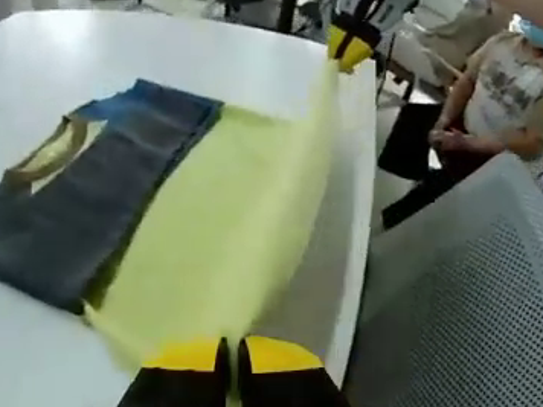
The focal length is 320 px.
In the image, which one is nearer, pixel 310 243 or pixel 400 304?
pixel 400 304

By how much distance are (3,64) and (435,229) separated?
81.1 cm

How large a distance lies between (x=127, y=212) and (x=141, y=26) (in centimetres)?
55.5

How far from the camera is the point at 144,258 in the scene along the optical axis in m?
0.26

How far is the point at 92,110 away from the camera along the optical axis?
15.11 inches

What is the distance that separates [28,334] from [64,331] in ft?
0.12

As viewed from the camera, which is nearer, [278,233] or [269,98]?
[278,233]

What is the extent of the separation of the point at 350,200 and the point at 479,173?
0.15m

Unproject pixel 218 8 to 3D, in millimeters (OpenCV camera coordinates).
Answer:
(-388, -1604, 2288)

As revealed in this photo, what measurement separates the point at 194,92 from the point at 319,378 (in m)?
0.44

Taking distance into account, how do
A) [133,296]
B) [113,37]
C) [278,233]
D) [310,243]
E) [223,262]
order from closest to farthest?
[278,233] < [133,296] < [223,262] < [310,243] < [113,37]

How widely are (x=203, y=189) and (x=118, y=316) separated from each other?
154mm

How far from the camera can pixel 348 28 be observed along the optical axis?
1.011 ft

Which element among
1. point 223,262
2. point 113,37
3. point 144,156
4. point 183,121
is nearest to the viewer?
point 223,262

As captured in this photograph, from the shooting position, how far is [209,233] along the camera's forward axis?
0.959 ft

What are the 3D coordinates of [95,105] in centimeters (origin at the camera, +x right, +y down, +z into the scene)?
(-24.4, -13.8, 39.0)

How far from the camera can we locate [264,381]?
0.08 meters

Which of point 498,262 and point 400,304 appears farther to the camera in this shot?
point 400,304

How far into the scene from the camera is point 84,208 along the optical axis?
0.918 ft

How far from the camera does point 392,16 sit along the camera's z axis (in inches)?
11.35

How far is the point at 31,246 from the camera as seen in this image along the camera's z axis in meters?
0.24

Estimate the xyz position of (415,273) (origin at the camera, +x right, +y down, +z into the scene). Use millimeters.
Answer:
(124, 59, 252)

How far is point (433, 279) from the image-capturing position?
0.755 feet
